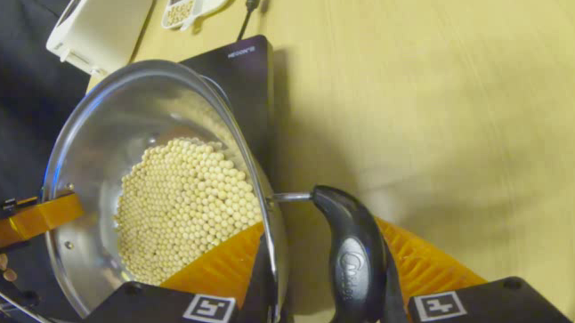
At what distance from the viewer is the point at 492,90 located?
19.0 cm

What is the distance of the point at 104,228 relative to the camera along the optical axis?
0.253 metres

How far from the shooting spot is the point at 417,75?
0.726ft

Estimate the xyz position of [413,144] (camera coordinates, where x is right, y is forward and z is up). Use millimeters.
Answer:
(100, 212, 13)

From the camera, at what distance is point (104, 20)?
1.117ft

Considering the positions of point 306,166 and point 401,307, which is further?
point 306,166

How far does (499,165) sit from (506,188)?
22mm

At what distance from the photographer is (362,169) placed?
0.226 meters

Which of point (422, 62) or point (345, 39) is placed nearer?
point (422, 62)

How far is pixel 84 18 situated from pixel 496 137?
0.550 meters

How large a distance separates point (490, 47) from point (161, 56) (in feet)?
1.375

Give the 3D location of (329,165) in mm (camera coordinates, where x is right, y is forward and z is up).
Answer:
(36, 240, -4)

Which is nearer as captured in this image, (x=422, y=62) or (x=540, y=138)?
(x=540, y=138)

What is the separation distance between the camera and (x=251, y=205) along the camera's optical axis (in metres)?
0.195

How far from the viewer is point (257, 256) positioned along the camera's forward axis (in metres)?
0.113

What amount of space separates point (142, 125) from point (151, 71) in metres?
0.080

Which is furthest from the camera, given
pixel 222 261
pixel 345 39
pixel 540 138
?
pixel 345 39

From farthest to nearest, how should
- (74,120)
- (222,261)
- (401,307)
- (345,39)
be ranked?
1. (345,39)
2. (74,120)
3. (222,261)
4. (401,307)

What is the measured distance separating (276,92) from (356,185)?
0.132 meters

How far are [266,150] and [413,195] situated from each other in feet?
0.400

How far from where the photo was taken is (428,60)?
0.218 meters

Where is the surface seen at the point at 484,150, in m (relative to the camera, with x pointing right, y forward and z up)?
(0.155, 0.187, 0.003)

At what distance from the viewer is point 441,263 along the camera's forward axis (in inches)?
3.69
